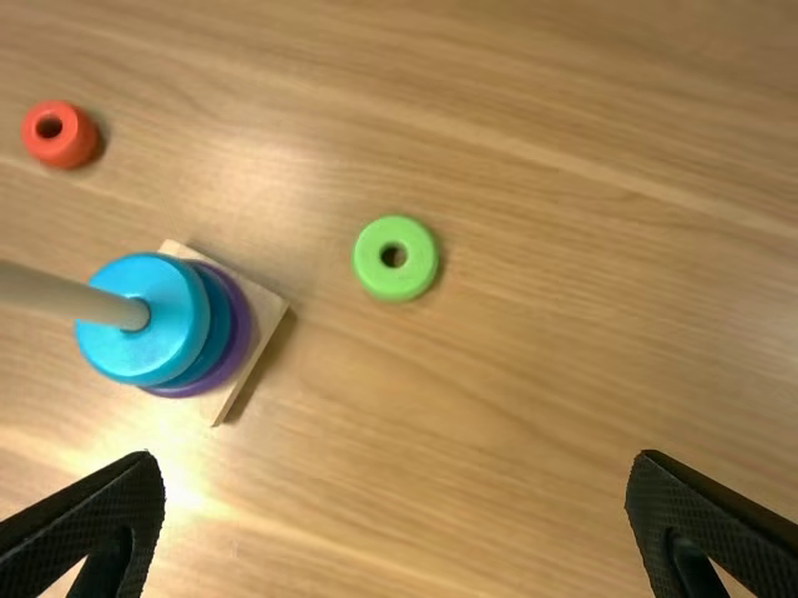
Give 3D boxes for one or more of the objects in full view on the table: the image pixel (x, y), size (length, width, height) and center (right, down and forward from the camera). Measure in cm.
1. red ring: [57, 133]; [4.4, 4.0, 2.0]; [-21.8, -10.5, 31.0] cm

